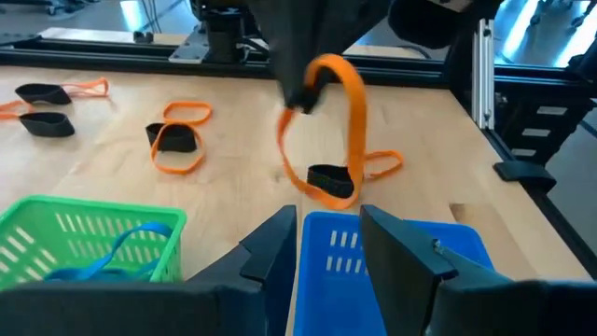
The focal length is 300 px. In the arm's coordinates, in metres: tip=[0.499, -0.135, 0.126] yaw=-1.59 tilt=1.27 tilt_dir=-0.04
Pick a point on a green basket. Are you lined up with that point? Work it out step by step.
Green basket: pixel (61, 231)
Where the gripper would land, going straight down: (312, 316)
Gap right in the image ≈ -0.172 m
Gap up in the image ≈ 0.065 m
Image right, in the arm's axes = (cos(yaw), sin(yaw)) = (cos(-1.59), sin(-1.59)) = (-0.019, -1.000)
Image up, in the arm's axes = (-sin(yaw), cos(yaw)) = (1.000, -0.019)
Move = gap right × image right + gap up × image up = -0.172 × (-0.019, -1.000) + 0.065 × (1.000, -0.019) = (0.068, 0.171) m
Target = tip + move = (0.499, -0.135) + (0.068, 0.171) = (0.567, 0.036) m
Length of the move = √(0.068² + 0.171²) = 0.184 m
Lined up (within 0.02 m)? 0.184 ≥ 0.02, so no
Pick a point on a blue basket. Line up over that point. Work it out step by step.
Blue basket: pixel (337, 302)
Where the gripper would land, going straight down: (312, 316)
Gap right in the image ≈ 0.023 m
Gap up in the image ≈ 0.036 m
Image right, in the arm's axes = (cos(yaw), sin(yaw)) = (cos(-1.59), sin(-1.59)) = (-0.019, -1.000)
Image up, in the arm's axes = (-sin(yaw), cos(yaw)) = (1.000, -0.019)
Move = gap right × image right + gap up × image up = 0.023 × (-0.019, -1.000) + 0.036 × (1.000, -0.019) = (0.036, -0.024) m
Target = tip + move = (0.499, -0.135) + (0.036, -0.024) = (0.535, -0.159) m
Length of the move = √(0.036² + (-0.024)²) = 0.043 m
Lined up before the move (within 0.02 m)? 0.043 ≥ 0.02, so no
